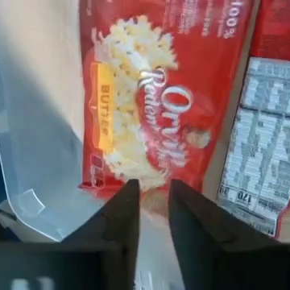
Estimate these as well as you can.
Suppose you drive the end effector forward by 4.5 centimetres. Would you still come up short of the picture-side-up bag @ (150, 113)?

yes

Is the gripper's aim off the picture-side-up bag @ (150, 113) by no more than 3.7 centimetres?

yes

